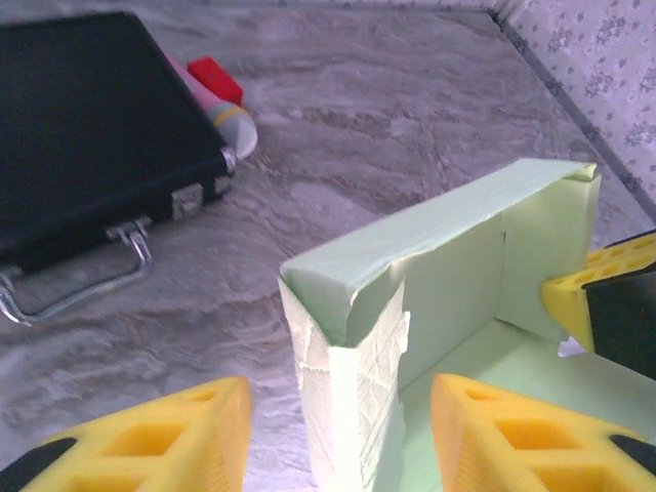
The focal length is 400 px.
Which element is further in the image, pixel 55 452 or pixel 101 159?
pixel 101 159

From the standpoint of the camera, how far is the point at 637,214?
2.017ft

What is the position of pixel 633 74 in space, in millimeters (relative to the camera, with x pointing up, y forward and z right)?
(289, 666, 504)

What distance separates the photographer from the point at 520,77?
69.9 cm

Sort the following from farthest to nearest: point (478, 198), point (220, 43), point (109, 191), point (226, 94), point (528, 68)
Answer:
point (528, 68), point (220, 43), point (226, 94), point (109, 191), point (478, 198)

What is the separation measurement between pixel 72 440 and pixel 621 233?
0.696 metres

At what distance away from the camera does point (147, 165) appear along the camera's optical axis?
317mm

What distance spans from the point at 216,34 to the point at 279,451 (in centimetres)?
48.4

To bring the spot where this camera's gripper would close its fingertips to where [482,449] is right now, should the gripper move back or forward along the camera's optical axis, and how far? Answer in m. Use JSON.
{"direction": "back", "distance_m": 0.031}

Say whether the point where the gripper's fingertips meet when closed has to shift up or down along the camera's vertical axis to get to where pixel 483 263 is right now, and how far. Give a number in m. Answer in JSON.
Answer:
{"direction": "up", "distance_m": 0.026}

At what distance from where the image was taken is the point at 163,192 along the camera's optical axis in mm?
320

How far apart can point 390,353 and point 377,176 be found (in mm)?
371

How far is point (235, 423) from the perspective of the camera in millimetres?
81

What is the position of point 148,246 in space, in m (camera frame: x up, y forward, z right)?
(0.000, 0.354, -0.163)

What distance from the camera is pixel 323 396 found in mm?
112

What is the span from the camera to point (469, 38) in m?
0.704

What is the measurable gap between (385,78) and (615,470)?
588 mm

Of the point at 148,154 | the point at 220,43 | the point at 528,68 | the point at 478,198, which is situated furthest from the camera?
the point at 528,68

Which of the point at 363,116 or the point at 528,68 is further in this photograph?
the point at 528,68

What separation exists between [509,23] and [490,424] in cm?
96.9

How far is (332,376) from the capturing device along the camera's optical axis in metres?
0.103

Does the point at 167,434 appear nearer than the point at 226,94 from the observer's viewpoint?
Yes

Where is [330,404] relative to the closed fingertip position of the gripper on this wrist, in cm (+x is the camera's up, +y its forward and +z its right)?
(-0.8, 1.7, -0.2)

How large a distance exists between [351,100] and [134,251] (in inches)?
13.03

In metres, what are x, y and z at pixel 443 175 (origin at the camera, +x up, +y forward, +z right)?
(0.091, 0.517, 0.142)

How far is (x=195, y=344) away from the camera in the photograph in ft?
1.078

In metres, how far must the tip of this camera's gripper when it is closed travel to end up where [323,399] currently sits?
0.022
